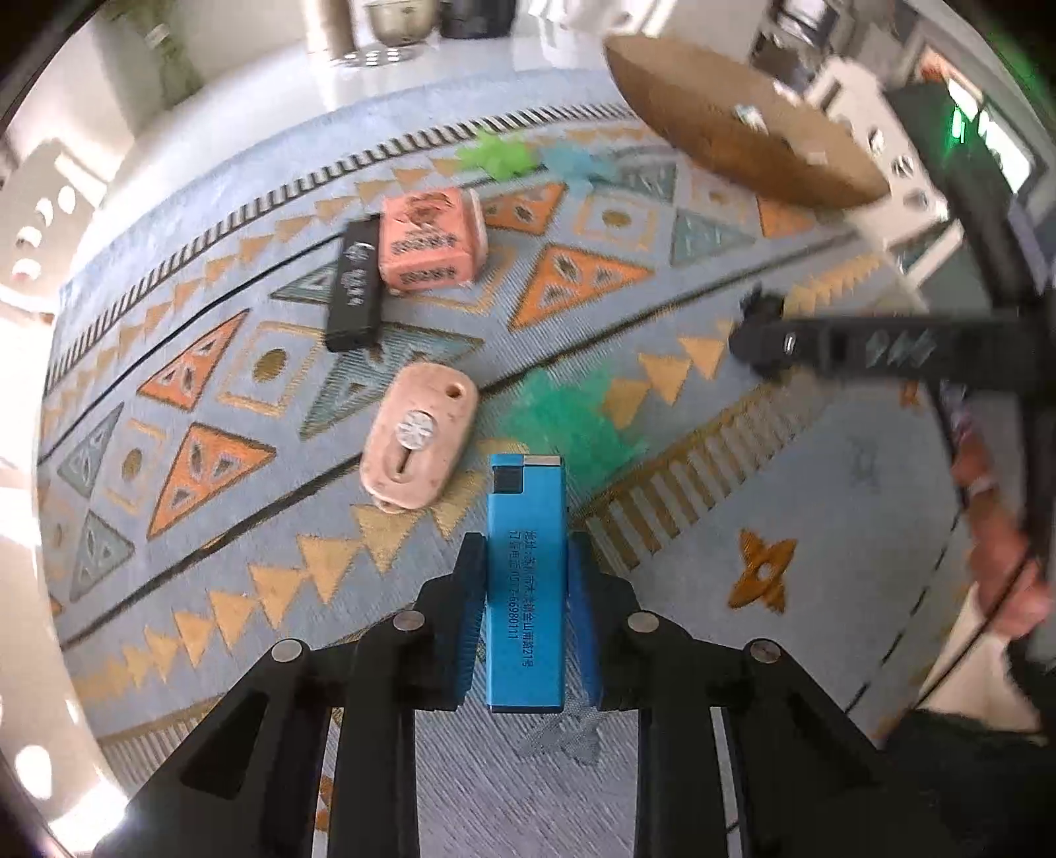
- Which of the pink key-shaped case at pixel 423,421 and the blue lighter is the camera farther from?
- The pink key-shaped case.
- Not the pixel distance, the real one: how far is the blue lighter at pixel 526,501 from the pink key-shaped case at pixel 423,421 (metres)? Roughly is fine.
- Around 0.05 m.
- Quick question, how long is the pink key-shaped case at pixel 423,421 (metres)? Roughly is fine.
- Around 0.06 m.
